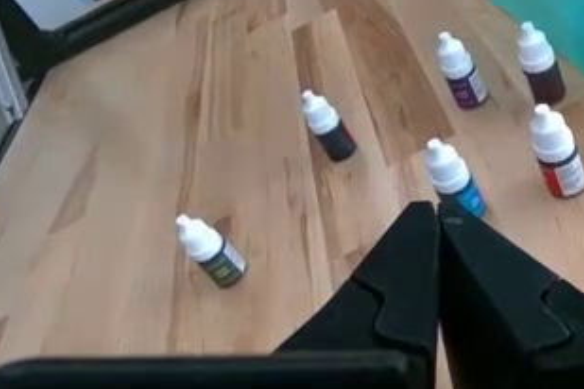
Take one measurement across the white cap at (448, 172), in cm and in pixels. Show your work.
Actual size ≈ 2.6 cm
Edges: (433, 141), (458, 191)
Size in the image = √((458 − 433)² + (191 − 141)²) = 56 px
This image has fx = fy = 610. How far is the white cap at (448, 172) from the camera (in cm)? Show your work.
Depth = focal length × actual size ÷ size in the image = 610 × 2.6 ÷ 56 = 28.3 cm
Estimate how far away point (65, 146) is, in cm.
55.7
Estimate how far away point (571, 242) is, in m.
0.265
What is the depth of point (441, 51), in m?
0.342
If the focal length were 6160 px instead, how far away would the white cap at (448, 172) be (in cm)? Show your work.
Depth = focal length × actual size ÷ size in the image = 6160 × 2.6 ÷ 56 = 286.0 cm
